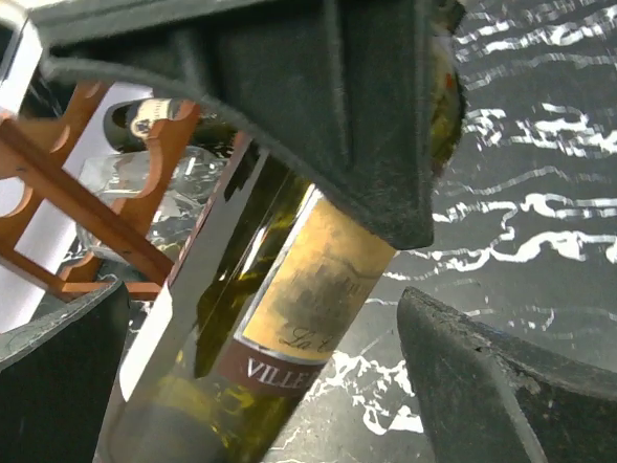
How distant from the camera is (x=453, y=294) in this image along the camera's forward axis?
0.376 m

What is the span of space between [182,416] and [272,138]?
111 millimetres

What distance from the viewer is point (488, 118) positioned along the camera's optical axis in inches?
18.41

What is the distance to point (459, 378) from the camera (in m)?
0.104

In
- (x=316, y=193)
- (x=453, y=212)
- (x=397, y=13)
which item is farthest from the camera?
(x=453, y=212)

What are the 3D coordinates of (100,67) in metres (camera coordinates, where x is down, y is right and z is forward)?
(-0.043, -0.054, 0.114)

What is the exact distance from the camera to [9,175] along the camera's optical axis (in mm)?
307

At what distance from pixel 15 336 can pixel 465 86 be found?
506 mm

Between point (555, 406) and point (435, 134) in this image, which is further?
point (435, 134)

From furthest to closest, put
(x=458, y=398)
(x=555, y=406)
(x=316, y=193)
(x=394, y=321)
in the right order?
1. (x=394, y=321)
2. (x=316, y=193)
3. (x=458, y=398)
4. (x=555, y=406)

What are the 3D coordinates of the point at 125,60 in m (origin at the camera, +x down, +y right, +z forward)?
(-0.046, -0.049, 0.118)

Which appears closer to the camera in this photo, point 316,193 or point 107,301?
point 107,301

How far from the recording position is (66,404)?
0.100 metres

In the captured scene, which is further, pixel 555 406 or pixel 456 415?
pixel 456 415

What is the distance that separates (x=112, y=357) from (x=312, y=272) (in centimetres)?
6.9

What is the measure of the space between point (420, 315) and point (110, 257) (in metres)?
0.473

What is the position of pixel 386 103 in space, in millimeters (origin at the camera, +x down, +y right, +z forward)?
(-37, 22, 133)

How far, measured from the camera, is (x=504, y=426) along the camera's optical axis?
0.280 feet

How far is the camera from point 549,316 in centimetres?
33.9

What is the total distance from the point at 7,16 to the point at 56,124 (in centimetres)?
18.1

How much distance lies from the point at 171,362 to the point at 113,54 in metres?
0.110

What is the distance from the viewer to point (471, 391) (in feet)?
0.322

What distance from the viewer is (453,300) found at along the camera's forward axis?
0.374 m
